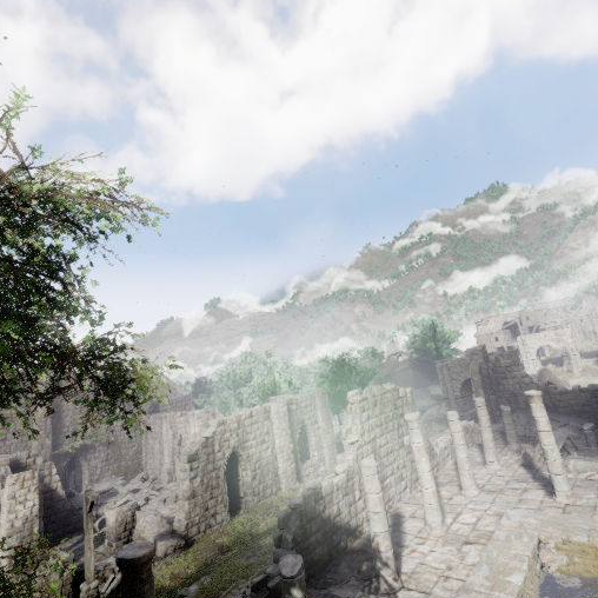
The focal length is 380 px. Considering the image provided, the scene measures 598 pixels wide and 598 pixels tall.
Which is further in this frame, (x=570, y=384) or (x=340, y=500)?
(x=570, y=384)

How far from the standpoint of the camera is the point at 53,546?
2572 cm

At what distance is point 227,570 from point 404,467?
29.9 feet

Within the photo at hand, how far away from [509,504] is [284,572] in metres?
10.3

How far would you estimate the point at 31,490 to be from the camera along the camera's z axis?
831 inches

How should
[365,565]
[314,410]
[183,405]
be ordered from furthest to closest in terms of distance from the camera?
[183,405] > [314,410] > [365,565]

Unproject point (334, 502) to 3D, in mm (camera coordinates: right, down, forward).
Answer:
(1343, 7238, 13913)

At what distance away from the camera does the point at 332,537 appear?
1347 centimetres

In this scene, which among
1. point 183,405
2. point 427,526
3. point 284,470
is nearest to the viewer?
point 427,526

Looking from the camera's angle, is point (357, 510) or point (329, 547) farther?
point (357, 510)

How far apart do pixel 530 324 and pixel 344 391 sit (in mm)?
50836

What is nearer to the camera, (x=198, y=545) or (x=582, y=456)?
(x=582, y=456)

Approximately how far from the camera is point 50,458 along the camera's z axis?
3476 cm

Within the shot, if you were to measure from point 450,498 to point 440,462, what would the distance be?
4195 millimetres

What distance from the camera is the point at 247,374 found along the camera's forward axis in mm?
53602

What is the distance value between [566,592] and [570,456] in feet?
35.3

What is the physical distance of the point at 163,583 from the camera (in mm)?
18218

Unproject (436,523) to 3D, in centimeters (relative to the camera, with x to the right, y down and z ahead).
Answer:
(487, 787, 1357)

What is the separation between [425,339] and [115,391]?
257 ft

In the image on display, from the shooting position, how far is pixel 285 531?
12.6 metres

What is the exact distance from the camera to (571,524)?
1176cm

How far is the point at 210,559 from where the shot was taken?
19422mm

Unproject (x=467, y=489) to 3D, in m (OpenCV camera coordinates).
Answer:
(7.18, 8.01, 16.12)
